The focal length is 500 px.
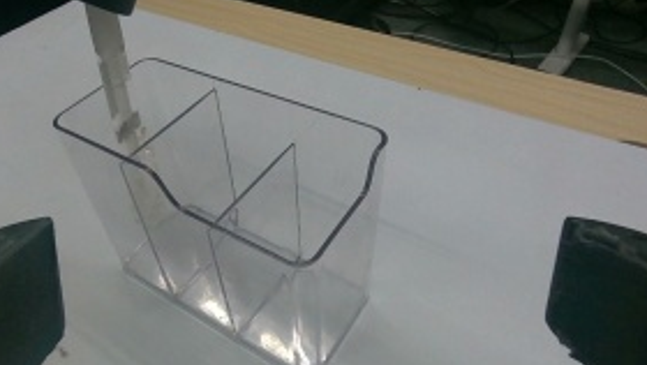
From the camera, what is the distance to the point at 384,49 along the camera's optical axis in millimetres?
476

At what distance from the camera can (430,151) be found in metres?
0.34

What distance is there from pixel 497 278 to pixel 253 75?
24.8 cm

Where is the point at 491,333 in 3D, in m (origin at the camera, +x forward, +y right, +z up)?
(0.243, 0.077, -0.071)

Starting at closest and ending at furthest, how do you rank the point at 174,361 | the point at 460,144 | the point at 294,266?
the point at 294,266 → the point at 174,361 → the point at 460,144

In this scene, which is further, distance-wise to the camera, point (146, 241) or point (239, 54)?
point (239, 54)

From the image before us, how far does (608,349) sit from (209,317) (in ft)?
0.62

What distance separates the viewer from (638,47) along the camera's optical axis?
163.2 cm

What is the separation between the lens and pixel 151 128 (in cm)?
24.2

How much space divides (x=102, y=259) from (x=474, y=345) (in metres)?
0.20

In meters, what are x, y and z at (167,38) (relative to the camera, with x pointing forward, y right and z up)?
(0.465, -0.148, 0.137)

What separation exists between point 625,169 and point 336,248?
22.6 cm

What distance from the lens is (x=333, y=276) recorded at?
0.610 feet

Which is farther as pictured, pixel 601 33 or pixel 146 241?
pixel 601 33

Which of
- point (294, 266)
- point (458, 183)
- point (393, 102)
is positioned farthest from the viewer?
point (393, 102)

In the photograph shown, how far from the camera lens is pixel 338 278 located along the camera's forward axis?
7.63 inches

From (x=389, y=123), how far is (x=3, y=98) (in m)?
0.32

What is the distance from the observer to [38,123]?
370 millimetres

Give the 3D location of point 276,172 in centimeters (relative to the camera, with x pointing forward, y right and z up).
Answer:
(23.0, -2.2, 0.5)

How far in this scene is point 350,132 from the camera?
19.7cm

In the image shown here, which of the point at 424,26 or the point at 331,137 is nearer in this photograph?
the point at 331,137

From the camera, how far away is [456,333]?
24.2 centimetres

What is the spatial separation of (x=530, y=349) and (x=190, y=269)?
0.16 meters
